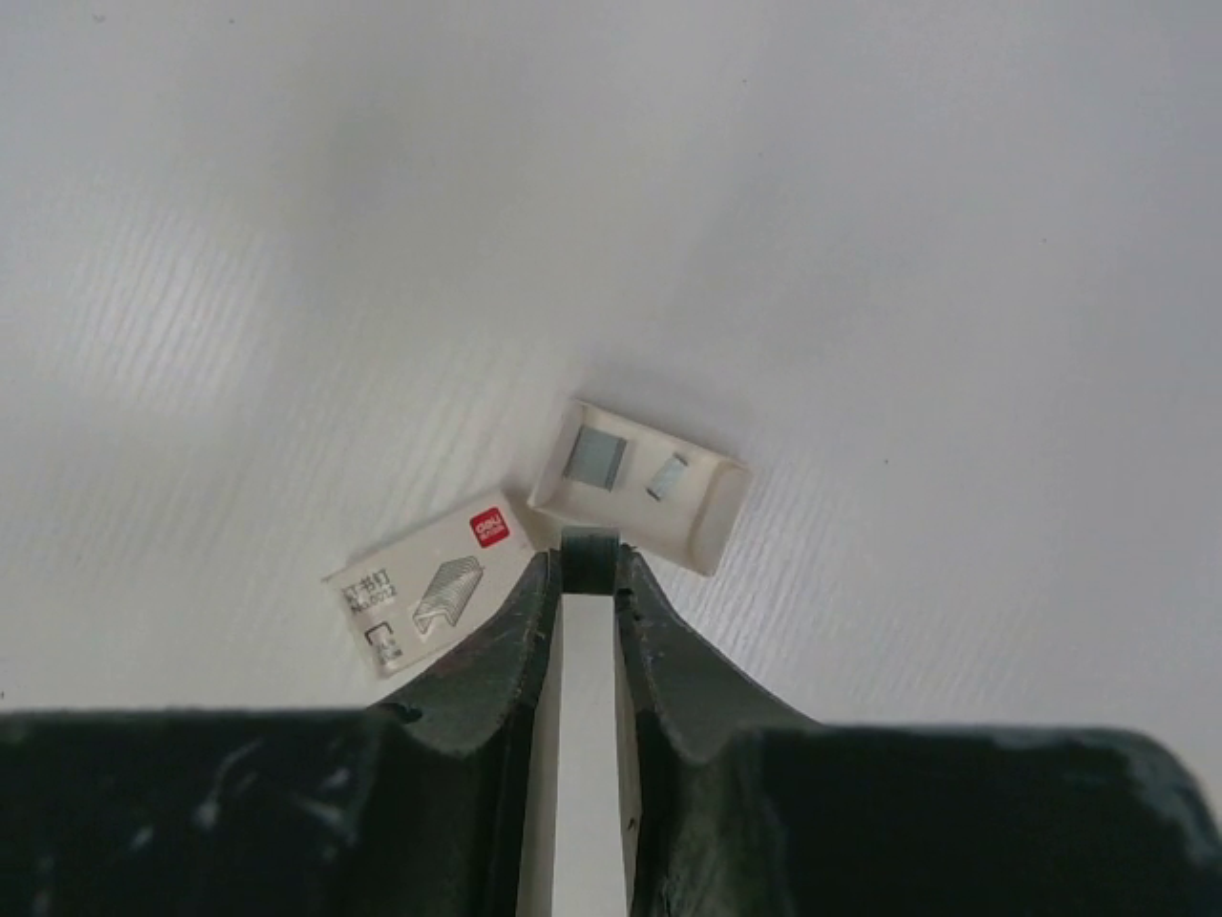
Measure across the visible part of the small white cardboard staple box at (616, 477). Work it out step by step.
True size ≈ 5.4 cm
Edges: (551, 452), (733, 522)
Size in pixels = √((733 − 551)² + (522 − 452)²) = 195 px
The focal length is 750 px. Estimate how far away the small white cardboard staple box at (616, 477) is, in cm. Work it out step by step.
Depth = focal length × true size ÷ size in pixels = 750 × 5.4 ÷ 195 = 20.8 cm
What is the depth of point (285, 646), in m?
0.207
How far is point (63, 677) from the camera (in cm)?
20.6
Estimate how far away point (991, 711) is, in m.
0.216
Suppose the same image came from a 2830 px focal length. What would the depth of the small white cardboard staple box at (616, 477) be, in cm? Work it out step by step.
Depth = focal length × true size ÷ size in pixels = 2830 × 5.4 ÷ 195 = 78.4 cm
